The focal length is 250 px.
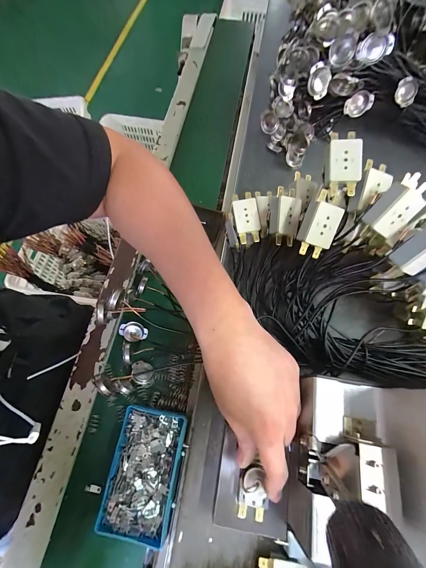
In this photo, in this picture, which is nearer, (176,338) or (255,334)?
(255,334)

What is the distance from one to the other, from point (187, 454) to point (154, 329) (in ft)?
0.493

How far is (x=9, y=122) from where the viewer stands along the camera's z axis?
19.0 cm

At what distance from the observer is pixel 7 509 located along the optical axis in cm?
29.5

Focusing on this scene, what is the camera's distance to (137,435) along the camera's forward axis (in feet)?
0.943

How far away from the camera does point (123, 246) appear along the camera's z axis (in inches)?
15.23

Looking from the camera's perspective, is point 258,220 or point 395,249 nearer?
point 395,249

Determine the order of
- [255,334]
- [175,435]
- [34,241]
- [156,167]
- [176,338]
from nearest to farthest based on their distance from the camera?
1. [255,334]
2. [156,167]
3. [175,435]
4. [176,338]
5. [34,241]

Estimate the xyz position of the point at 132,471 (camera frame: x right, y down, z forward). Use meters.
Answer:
(-0.086, 0.202, 0.273)

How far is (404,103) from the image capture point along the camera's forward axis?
15.77 inches

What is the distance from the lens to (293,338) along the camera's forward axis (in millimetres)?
267

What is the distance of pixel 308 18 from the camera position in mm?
358

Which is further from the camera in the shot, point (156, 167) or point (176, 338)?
point (176, 338)

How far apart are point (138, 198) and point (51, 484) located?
326mm

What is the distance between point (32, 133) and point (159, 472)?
34.3 centimetres

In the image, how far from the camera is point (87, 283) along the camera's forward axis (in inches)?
34.24

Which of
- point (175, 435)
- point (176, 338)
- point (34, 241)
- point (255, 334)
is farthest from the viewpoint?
point (34, 241)

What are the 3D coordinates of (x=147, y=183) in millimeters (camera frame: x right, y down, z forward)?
(-66, -101, 255)

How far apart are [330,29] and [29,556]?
668 millimetres

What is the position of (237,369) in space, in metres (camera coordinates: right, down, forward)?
(0.019, 0.066, 0.195)

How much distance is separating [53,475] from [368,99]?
592mm

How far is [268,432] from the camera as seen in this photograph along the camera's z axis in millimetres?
192

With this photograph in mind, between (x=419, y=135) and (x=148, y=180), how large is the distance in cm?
46.8
